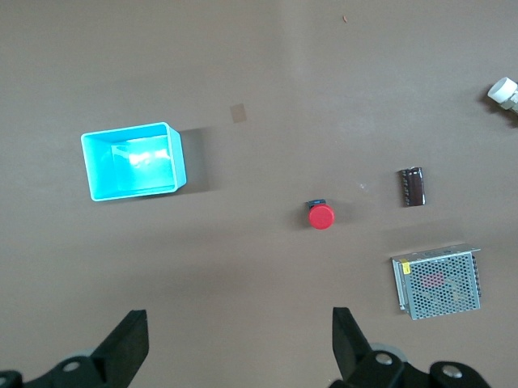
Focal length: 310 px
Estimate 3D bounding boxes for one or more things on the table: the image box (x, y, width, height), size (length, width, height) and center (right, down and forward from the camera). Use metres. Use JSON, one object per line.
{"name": "metal power supply", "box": [392, 244, 89, 75], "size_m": [0.125, 0.108, 0.038], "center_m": [0.295, 0.145, 0.518]}
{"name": "black electronic component", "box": [400, 167, 26, 40], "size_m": [0.060, 0.029, 0.026], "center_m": [0.253, -0.012, 0.513]}
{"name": "blue plastic bin", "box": [81, 122, 105, 79], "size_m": [0.149, 0.113, 0.064], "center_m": [-0.200, -0.053, 0.530]}

